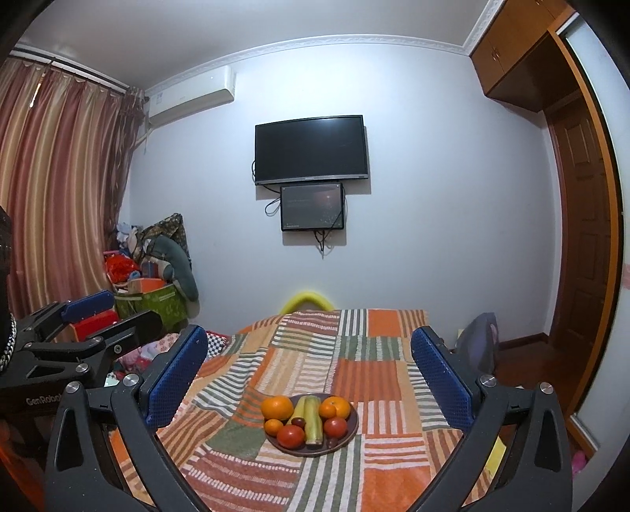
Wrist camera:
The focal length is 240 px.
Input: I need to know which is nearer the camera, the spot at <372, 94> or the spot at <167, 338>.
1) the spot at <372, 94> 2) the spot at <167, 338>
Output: 2
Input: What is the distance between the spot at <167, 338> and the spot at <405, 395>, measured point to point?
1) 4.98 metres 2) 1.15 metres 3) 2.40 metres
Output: 2
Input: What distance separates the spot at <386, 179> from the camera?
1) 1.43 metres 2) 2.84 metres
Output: 1
